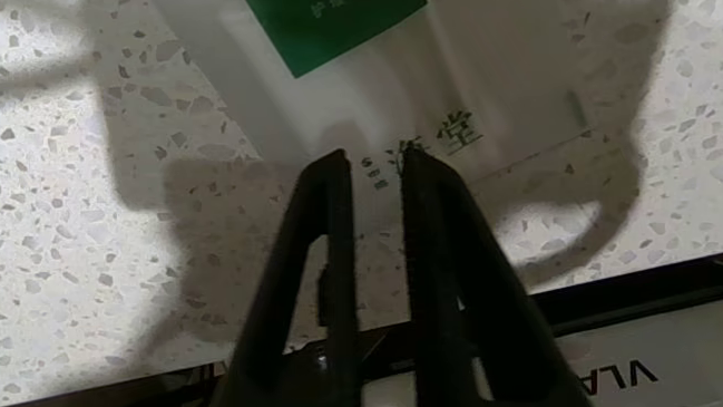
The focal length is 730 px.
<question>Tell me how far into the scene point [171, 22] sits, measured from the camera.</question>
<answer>139 millimetres.</answer>
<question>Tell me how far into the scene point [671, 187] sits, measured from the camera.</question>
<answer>174 millimetres.</answer>
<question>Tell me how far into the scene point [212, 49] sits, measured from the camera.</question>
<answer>143 millimetres.</answer>
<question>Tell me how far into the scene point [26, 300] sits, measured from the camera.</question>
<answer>179 millimetres.</answer>
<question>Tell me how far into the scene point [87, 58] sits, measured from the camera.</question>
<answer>142 millimetres.</answer>
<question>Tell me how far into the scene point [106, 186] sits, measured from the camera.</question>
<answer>160 millimetres.</answer>
